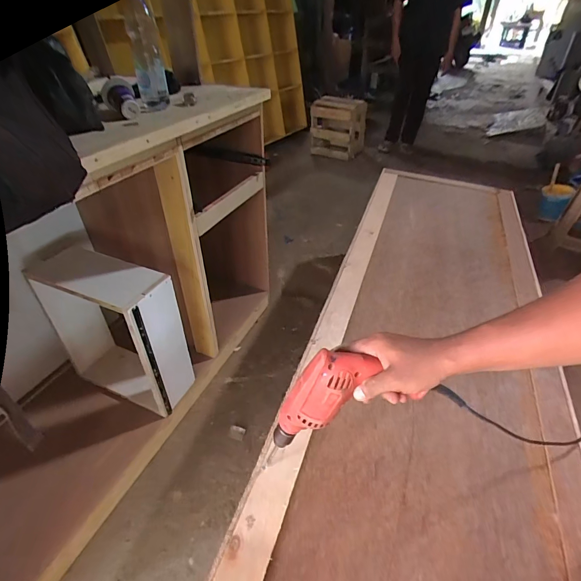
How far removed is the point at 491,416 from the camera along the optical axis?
74.2cm

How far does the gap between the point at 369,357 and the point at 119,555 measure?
94.9 cm

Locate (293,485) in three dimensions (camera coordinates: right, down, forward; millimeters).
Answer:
(5, 338, 619)

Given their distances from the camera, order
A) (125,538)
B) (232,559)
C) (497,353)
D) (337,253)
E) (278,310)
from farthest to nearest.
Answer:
(337,253) → (278,310) → (125,538) → (232,559) → (497,353)

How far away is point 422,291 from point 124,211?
0.937 meters

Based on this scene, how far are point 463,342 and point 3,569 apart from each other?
1.119 metres

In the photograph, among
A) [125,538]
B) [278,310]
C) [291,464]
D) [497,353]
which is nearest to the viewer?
[497,353]

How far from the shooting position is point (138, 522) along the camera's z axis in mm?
1003

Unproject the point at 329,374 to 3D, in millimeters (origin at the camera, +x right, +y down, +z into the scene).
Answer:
(52, 110, 468)

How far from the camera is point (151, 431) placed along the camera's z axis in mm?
1171

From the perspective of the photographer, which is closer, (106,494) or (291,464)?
(291,464)

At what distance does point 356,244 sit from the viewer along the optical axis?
1219mm

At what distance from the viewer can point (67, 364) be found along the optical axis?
1251mm

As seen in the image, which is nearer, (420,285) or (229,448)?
(420,285)

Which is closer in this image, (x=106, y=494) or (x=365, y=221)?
(x=106, y=494)

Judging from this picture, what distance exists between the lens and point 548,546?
1.896 ft

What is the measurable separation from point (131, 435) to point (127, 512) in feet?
0.716

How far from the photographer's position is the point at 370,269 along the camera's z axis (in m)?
1.111

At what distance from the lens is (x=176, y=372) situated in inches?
47.43

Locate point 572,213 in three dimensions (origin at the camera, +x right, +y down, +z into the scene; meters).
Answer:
(1.625, -0.444, 2.059)

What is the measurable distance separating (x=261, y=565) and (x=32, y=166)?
2.120 ft

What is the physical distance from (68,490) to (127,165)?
2.964 feet

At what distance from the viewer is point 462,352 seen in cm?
42.4
